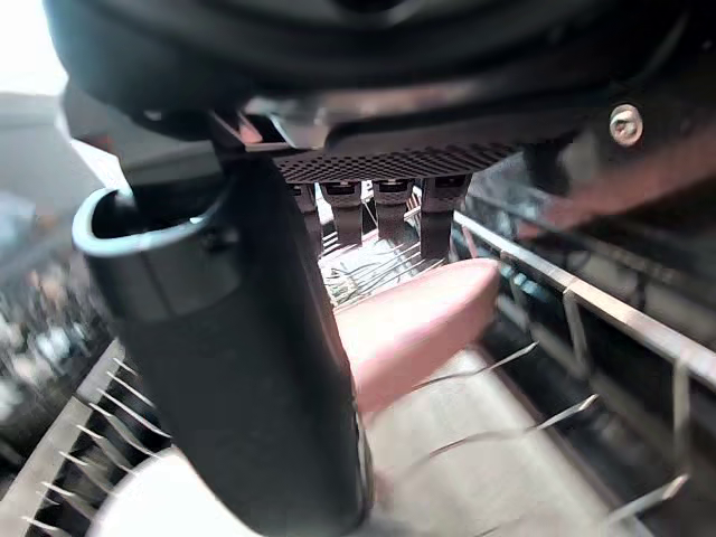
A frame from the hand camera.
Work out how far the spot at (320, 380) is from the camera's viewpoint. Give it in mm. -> It's roughly 64 mm from the lens.
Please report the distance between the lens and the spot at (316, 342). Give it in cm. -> The camera is 6.4 cm from the spot at (316, 342).
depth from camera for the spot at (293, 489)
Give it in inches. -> It's about 2.6 in away.
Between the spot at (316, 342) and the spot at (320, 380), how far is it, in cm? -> Close to 0.7 cm.
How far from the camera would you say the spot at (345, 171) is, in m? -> It's 0.084 m away.
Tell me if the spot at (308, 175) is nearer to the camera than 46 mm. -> no
